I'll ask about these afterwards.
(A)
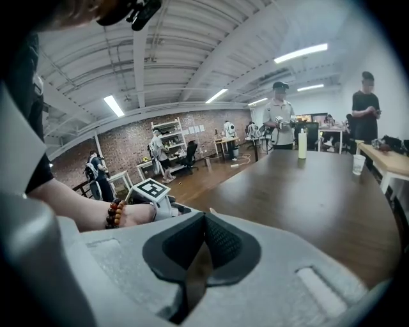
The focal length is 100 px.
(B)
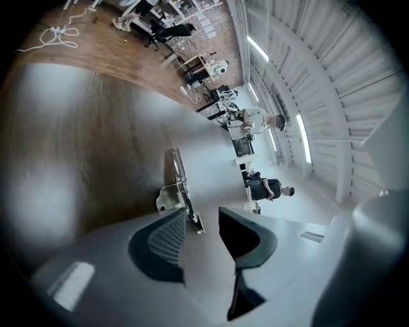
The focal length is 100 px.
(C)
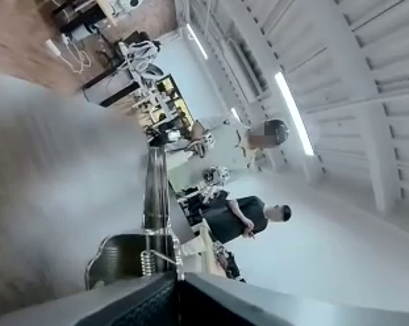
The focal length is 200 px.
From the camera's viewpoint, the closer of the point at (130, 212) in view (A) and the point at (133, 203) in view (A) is the point at (130, 212) in view (A).
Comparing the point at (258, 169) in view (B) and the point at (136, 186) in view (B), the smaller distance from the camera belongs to the point at (136, 186) in view (B).
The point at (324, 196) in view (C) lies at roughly 3.29 m from the camera.
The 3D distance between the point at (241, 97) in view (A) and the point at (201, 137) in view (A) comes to 2.98 m.
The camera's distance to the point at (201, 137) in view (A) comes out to 4.42 m.
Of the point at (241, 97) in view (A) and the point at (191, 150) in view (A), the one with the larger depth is the point at (241, 97) in view (A).
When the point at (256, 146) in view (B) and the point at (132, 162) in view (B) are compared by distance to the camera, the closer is the point at (132, 162) in view (B).
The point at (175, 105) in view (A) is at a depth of 3.37 m.
